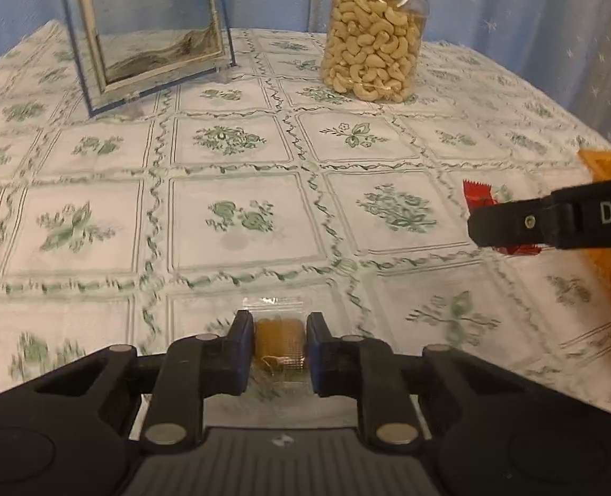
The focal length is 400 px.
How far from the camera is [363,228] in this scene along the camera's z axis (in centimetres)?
23.3

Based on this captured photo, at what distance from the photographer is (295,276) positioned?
0.202 meters

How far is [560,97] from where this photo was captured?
0.752m

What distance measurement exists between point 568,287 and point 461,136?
0.178 m

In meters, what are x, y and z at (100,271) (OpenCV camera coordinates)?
(-0.105, 0.013, 0.185)

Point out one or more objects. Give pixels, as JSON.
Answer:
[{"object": "clear-wrapped brown snack", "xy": [280, 340]}]

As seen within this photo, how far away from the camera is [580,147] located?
377 millimetres

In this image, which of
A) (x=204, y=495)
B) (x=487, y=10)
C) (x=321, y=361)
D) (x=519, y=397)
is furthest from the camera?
(x=487, y=10)

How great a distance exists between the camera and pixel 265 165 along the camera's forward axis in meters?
0.264

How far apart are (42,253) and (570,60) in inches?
39.52

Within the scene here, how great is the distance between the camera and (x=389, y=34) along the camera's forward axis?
1.067 ft

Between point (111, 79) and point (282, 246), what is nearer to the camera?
point (282, 246)

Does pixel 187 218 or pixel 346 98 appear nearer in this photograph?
pixel 187 218

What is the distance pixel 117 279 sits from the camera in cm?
18.3

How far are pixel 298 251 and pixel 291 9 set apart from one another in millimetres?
494

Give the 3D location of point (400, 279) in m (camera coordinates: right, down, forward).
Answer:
(0.051, 0.017, 0.209)

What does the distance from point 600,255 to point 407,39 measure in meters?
0.258

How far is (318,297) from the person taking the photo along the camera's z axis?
7.64 inches
